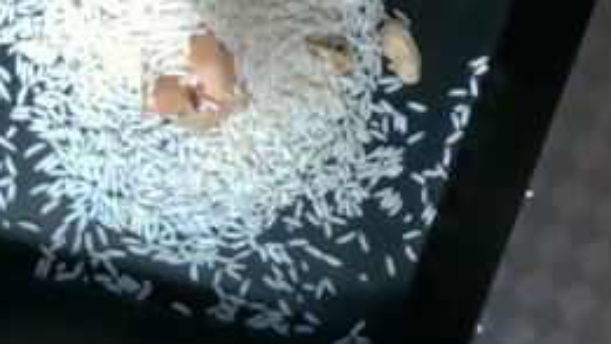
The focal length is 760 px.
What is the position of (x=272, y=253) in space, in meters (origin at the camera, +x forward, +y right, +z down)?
(0.252, -0.010, 0.027)

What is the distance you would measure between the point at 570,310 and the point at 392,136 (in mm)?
93

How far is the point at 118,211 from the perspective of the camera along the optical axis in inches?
9.64

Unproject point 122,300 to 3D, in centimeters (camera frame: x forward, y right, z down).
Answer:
(25.0, -5.6, 4.0)

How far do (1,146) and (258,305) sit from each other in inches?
3.62

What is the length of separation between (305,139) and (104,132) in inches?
2.39

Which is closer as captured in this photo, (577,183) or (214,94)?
(214,94)

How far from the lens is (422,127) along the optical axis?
0.249 metres

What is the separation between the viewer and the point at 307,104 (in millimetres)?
243

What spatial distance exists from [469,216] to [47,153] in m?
0.132

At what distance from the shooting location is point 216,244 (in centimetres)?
25.0

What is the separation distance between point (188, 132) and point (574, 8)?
0.124 m

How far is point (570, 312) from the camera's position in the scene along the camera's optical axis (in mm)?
267

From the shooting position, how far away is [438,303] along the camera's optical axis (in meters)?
0.248

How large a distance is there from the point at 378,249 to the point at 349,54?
65mm

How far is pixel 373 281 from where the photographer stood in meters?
0.258

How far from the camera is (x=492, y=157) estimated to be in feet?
0.796

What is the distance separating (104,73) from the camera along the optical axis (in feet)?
0.773

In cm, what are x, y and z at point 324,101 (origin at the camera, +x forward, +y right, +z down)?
(24.3, 0.7, -2.2)
